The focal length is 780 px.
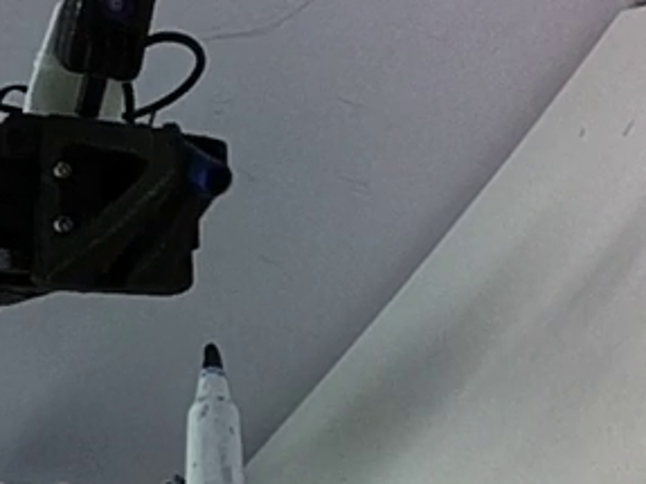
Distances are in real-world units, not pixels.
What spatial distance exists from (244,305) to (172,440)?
0.154 m

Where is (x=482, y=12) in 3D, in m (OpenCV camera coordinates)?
(0.175, -0.246, 0.804)

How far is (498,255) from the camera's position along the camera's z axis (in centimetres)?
67.4

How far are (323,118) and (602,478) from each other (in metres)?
0.460

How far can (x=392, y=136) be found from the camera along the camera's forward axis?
2.578ft

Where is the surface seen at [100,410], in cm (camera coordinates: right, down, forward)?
(-21.4, 16.4, 71.8)

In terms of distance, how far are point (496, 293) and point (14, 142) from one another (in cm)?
44.1

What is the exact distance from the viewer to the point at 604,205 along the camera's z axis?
1.974ft

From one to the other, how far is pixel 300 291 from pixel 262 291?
3.9 cm

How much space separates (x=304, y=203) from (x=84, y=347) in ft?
0.839

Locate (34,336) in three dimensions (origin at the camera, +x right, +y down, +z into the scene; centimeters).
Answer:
(-26.9, 8.8, 68.8)

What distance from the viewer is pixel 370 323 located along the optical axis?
2.640 feet

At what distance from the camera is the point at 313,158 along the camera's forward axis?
76.2 centimetres

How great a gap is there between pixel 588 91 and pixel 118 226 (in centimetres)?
60.1

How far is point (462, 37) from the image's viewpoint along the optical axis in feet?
2.622

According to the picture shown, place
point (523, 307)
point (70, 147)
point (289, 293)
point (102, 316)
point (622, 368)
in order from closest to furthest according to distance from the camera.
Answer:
point (70, 147)
point (622, 368)
point (523, 307)
point (102, 316)
point (289, 293)

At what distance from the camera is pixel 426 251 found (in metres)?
0.814

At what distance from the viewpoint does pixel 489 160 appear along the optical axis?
82.7cm

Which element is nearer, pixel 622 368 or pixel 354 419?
pixel 622 368

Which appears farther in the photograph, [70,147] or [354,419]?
[354,419]

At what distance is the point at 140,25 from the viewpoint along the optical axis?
326mm

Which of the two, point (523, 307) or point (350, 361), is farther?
point (350, 361)

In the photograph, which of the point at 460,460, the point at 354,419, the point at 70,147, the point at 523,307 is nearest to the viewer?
the point at 70,147
